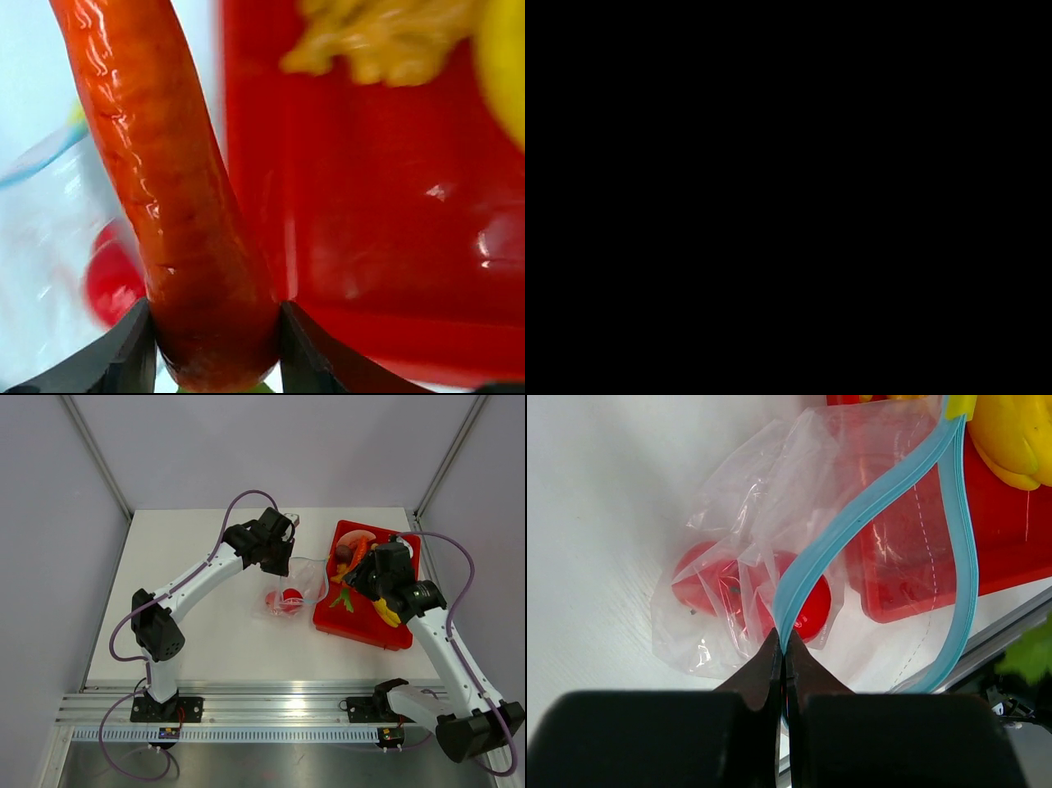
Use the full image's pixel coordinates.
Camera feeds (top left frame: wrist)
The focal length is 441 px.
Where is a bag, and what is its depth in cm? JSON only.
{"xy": [18, 248], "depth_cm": 53.3}
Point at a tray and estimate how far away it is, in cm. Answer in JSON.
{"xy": [400, 226], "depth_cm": 32.1}
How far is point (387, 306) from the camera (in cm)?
33.2
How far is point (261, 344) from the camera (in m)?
0.132
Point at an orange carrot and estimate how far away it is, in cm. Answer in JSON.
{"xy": [164, 182], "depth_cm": 11.0}
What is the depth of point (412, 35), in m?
0.280
